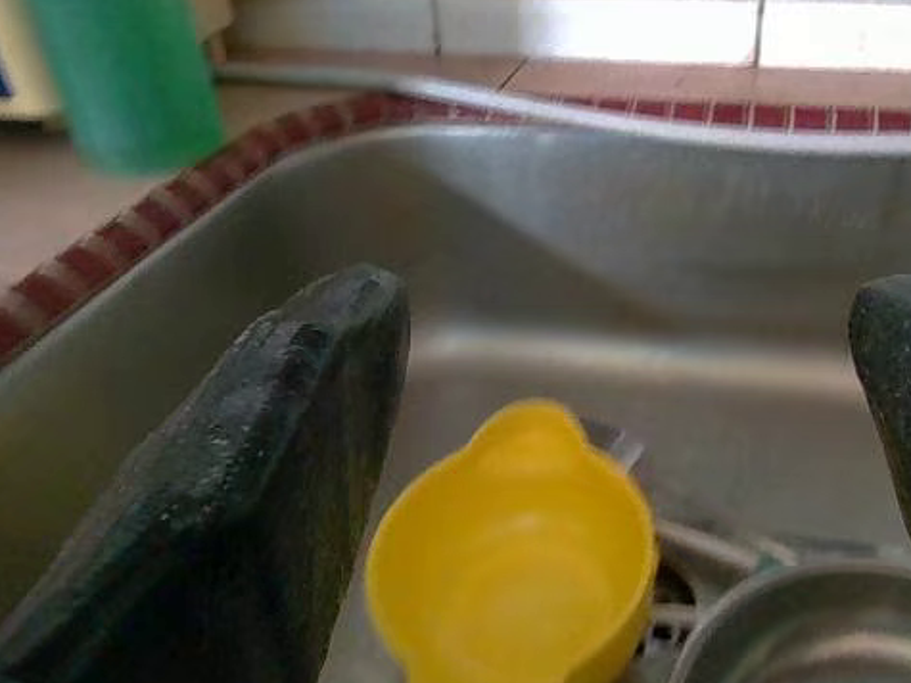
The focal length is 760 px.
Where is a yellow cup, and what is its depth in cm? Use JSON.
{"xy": [513, 568], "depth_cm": 29.7}
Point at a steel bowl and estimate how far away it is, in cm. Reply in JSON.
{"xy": [835, 662], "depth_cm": 27.6}
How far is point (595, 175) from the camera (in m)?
0.378
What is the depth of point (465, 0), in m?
0.437
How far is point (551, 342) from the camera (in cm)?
42.6
